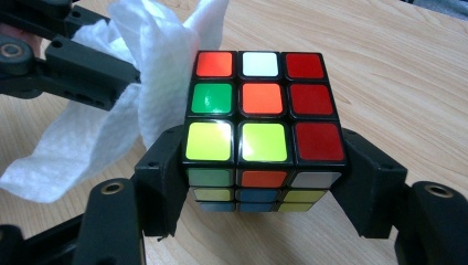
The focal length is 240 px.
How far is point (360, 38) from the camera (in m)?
0.261
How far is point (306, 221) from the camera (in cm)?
15.3
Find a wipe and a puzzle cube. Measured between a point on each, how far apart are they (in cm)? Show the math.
Wipe: at (162, 73), depth: about 8.8 cm
Puzzle cube: at (259, 110), depth: about 7.7 cm
Difference in the image plane: about 3.8 cm
Depth difference = 8.8 - 7.7 = 1.1 cm
Straight-line distance = sqrt(difference in the image plane^2 + depth difference^2) = sqrt(3.8^2 + 1.1^2) = 4.0 cm
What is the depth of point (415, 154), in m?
0.174
